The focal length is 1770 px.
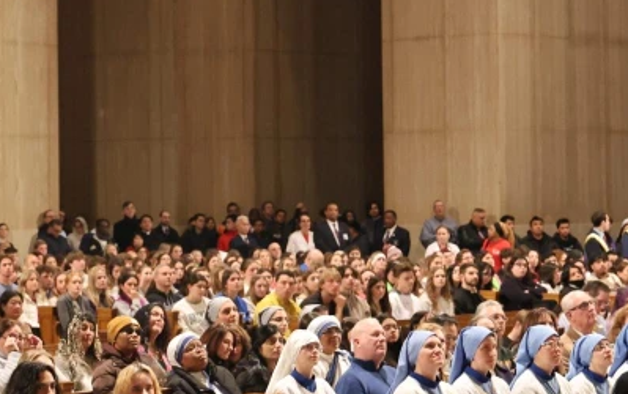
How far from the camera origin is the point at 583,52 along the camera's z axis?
2361 cm

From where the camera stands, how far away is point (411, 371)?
939 cm

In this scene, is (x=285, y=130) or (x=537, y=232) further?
(x=285, y=130)

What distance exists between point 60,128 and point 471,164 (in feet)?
22.3

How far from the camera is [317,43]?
86.9ft

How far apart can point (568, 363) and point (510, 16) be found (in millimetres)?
11605

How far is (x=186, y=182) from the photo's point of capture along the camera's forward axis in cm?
2548

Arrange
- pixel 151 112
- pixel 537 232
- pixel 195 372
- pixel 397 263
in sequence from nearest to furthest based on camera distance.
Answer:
1. pixel 195 372
2. pixel 397 263
3. pixel 537 232
4. pixel 151 112

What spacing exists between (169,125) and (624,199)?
6576mm

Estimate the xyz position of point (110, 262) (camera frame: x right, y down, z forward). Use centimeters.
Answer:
(-209, 67, 1819)

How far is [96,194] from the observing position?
85.2 feet

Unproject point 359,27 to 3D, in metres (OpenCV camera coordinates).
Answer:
(0.70, -2.59, 27.23)

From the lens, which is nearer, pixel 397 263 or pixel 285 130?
pixel 397 263

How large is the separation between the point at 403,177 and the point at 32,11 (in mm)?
5270

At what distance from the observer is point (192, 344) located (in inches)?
404

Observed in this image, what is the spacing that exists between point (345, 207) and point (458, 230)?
535 centimetres

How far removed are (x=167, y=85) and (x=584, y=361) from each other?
1592 cm

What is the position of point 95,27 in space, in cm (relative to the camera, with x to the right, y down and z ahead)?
(-319, -246, 2589)

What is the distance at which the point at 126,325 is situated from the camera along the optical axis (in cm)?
1061

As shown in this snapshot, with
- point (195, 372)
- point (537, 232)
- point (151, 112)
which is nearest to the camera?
point (195, 372)

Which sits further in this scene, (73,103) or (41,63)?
(73,103)

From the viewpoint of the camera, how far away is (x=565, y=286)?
17593 millimetres

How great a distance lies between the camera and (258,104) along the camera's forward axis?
2552cm
